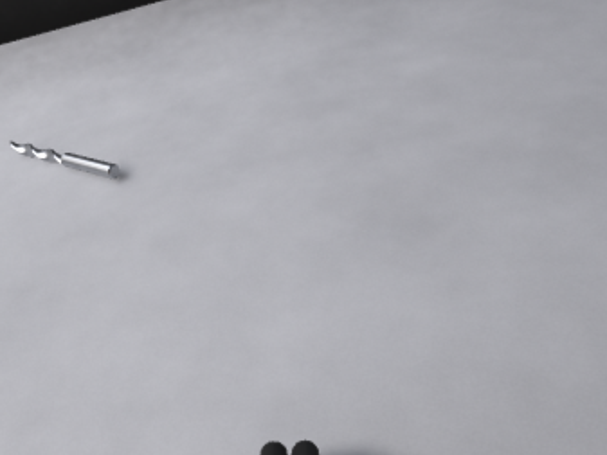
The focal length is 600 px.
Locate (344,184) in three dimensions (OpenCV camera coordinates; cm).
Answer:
(1.7, -1.8, 24.8)

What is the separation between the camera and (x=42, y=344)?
0.209m

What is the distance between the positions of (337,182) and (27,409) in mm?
140

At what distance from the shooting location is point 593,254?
0.639ft

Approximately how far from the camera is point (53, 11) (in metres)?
0.489

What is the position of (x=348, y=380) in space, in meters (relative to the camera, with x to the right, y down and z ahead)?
(0.013, 0.045, 0.175)

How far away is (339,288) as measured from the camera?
0.204m

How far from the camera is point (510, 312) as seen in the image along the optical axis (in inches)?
7.21

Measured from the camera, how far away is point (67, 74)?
39.7cm

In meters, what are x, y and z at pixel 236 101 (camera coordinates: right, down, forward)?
(-0.036, -0.067, 0.323)

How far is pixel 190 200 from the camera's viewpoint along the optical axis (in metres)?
0.260

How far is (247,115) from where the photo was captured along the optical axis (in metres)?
0.308

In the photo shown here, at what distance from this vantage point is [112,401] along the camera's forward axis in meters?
0.184
